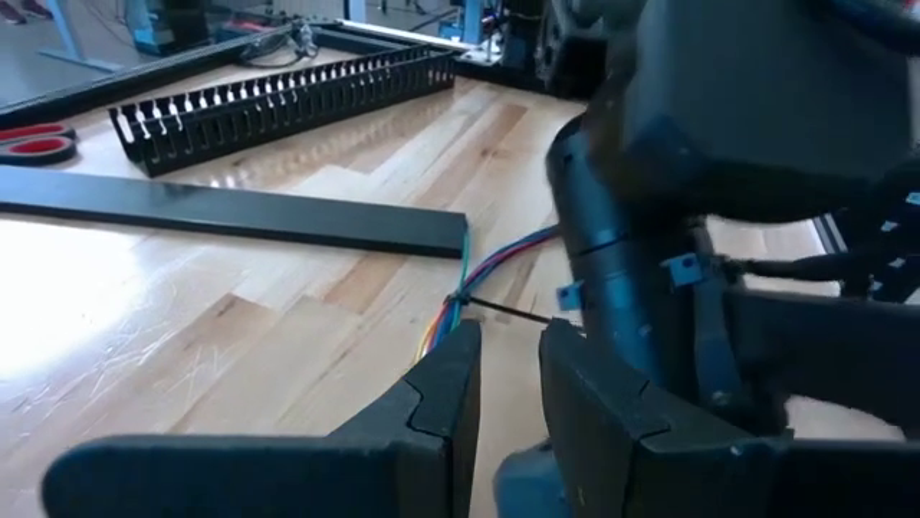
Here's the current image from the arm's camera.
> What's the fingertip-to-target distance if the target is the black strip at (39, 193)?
My estimate: 416 millimetres.
